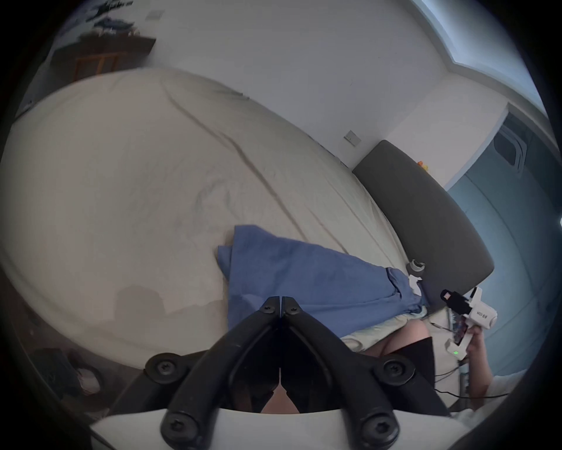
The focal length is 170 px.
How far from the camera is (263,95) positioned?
104.1 centimetres

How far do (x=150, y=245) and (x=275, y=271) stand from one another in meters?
0.15

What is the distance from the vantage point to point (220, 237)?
0.21 metres

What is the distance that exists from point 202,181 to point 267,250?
0.506 feet

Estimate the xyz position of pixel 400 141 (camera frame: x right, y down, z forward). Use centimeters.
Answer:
(113.2, -80.5, 118.7)

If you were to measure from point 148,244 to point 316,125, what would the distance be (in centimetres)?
150.6

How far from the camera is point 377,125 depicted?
124.7 cm

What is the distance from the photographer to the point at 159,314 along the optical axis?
0.11m

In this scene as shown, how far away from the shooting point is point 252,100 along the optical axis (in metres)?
1.05

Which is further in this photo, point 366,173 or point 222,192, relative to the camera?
point 366,173

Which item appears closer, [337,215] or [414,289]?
[337,215]

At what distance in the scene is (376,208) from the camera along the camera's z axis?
1099 millimetres

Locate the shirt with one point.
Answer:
(304, 274)

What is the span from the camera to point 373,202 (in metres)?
1.16

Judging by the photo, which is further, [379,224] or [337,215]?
[379,224]

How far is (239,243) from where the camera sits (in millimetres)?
208

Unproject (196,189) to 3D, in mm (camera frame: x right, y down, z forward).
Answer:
(-128, -54, 227)

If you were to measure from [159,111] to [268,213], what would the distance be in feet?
1.33
